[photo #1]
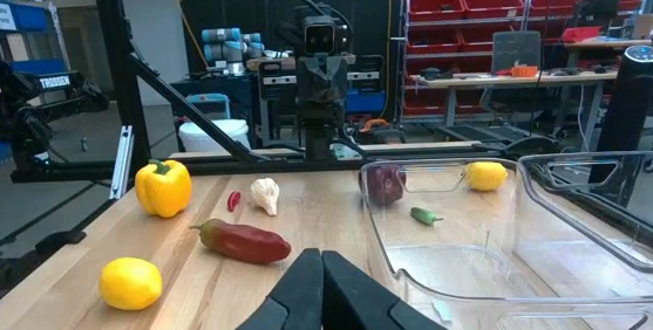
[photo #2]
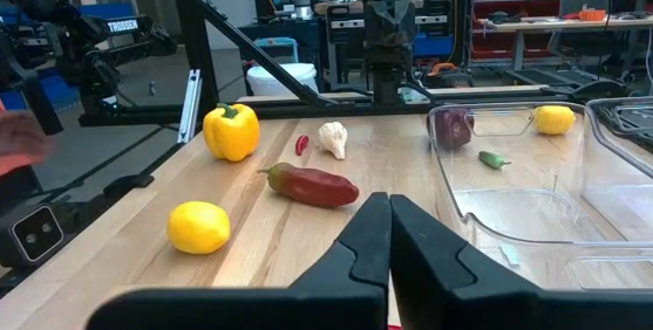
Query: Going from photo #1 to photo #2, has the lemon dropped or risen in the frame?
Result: Risen
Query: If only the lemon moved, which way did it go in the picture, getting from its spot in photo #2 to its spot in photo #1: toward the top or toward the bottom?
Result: Toward the bottom
